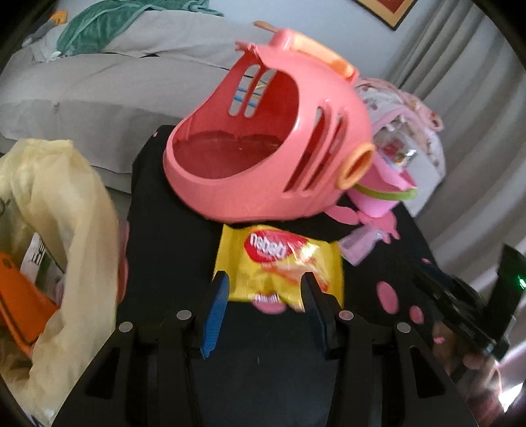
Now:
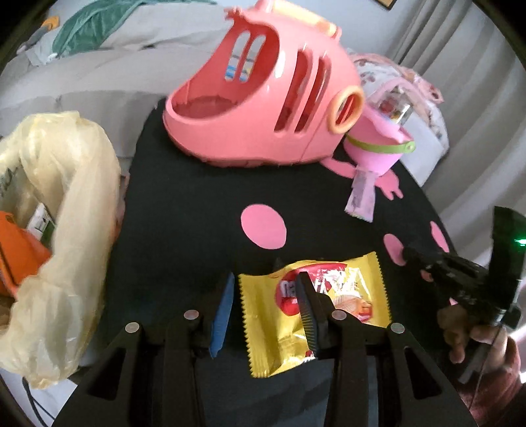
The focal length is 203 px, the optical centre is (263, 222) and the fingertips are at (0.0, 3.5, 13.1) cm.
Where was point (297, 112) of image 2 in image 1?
[309, 172]
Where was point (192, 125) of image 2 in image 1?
[196, 183]
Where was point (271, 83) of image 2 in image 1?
[287, 143]
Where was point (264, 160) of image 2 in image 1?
[268, 219]
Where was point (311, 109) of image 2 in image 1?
[322, 166]
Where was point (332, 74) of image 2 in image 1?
[348, 131]
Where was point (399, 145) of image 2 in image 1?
[402, 192]
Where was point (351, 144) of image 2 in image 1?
[354, 189]
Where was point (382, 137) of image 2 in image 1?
[385, 183]
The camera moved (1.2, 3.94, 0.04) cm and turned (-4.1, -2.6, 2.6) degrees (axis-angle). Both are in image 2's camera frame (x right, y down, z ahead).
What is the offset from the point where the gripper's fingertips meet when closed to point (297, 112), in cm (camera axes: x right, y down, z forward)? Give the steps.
Match in image 1: (309, 172)
Lens distortion: too large to triangulate
Depth ≈ 14.6 cm
Right of the camera ≈ 2.8 cm
Down from the camera ≈ -8.9 cm
From the fingertips = (right, down, depth) - fingertips = (2.8, -8.9, 14.6) - (0.0, 3.5, 13.1) = (2.8, -12.4, 1.5) cm
Between the fingers? no
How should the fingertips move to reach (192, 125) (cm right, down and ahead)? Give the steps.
Match in image 1: (196, 183)
Lens distortion: too large to triangulate
Depth ≈ 13.9 cm
Right of the camera ≈ -5.6 cm
Down from the camera ≈ -7.6 cm
From the fingertips = (right, down, depth) - fingertips = (-5.6, -7.6, 13.9) - (0.0, 3.5, 13.1) = (-5.6, -11.1, 0.8) cm
Between the fingers? no
